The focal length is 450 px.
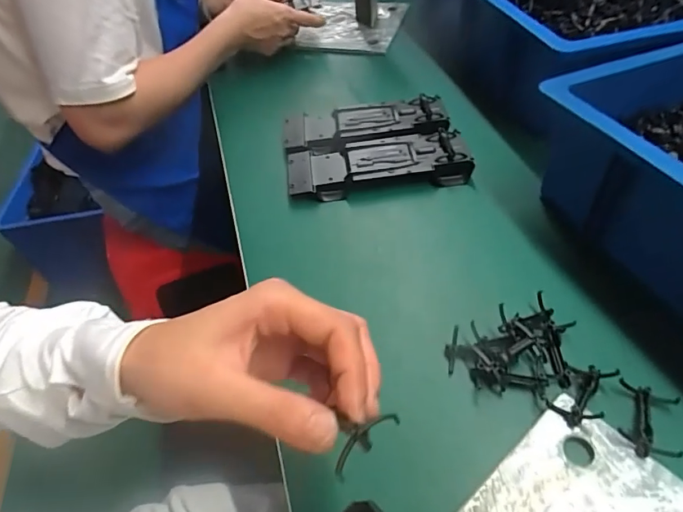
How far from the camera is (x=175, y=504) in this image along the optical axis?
40.5 cm

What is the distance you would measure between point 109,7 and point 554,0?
570 millimetres

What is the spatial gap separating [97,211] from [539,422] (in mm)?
1238

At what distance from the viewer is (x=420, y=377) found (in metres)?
0.335

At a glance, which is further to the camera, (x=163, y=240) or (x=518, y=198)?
(x=163, y=240)

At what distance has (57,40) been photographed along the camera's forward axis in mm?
493

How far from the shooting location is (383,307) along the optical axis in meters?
0.381

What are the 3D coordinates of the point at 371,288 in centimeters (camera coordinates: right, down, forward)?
(2.6, 2.8, 39.6)

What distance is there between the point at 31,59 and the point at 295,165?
0.377m

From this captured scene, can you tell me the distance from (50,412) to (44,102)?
1.593 ft

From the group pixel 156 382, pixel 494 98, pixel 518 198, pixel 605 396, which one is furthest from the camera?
pixel 494 98

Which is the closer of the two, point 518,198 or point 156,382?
point 156,382

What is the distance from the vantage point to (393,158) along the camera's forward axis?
0.485 meters

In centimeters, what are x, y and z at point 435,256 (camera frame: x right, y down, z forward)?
(8.8, 0.1, 42.1)

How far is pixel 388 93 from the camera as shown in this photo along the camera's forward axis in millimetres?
644

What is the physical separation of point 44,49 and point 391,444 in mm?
549

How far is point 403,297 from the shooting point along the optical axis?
38.9 centimetres

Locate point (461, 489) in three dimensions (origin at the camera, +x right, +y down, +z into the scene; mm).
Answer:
(73, 142, 275)

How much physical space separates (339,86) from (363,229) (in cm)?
32.4

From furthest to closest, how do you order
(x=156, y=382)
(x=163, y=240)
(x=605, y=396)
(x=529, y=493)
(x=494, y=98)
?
(x=163, y=240), (x=494, y=98), (x=605, y=396), (x=529, y=493), (x=156, y=382)

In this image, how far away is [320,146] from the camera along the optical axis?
0.524 meters

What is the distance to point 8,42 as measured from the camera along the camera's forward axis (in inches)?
21.89

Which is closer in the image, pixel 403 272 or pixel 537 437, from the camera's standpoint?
pixel 537 437
